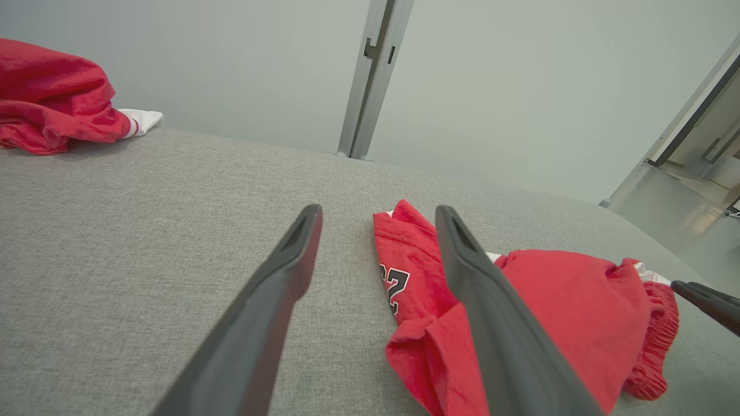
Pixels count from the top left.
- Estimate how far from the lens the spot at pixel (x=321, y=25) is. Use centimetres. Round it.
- 54 cm
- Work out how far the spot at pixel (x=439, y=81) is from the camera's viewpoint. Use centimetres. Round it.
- 65 cm
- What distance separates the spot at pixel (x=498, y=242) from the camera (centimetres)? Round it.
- 31 cm
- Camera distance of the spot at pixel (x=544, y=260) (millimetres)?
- 222 mm
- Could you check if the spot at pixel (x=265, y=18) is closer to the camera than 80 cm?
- yes
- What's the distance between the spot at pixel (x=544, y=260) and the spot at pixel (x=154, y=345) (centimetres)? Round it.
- 27 cm
